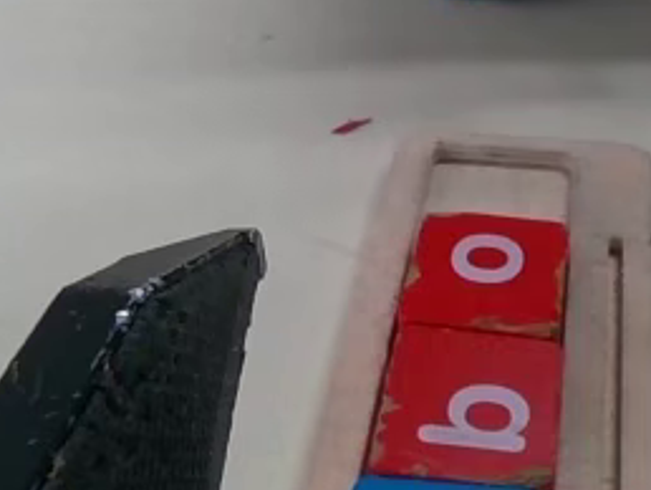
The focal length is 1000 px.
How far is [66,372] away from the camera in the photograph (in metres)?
0.073

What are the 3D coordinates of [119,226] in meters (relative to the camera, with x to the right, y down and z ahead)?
(-0.044, -0.004, 0.232)

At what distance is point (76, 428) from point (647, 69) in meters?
0.225

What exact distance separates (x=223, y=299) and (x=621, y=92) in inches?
7.29

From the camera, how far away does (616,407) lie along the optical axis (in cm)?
18.2

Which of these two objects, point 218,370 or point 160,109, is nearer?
point 218,370

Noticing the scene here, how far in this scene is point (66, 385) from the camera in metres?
0.072

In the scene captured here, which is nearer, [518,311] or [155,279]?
[155,279]

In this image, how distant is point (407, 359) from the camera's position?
0.186 meters

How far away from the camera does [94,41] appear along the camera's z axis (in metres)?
0.284

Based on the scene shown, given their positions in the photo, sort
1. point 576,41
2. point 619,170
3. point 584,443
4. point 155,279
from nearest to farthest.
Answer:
point 155,279, point 584,443, point 619,170, point 576,41

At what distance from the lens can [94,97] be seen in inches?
10.49

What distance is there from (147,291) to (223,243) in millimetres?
19

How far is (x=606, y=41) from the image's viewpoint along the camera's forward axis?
0.269 m

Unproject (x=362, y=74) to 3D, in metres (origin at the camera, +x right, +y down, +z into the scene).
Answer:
(0.010, -0.045, 0.266)

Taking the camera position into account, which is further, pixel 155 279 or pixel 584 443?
pixel 584 443

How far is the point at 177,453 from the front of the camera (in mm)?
83

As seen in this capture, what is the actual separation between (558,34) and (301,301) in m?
0.117

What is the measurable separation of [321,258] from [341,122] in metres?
0.047

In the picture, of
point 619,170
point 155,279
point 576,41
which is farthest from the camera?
point 576,41

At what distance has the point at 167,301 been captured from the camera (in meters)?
0.082

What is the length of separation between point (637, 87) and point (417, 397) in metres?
0.121

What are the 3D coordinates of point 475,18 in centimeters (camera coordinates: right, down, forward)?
(4.3, -6.5, 28.1)
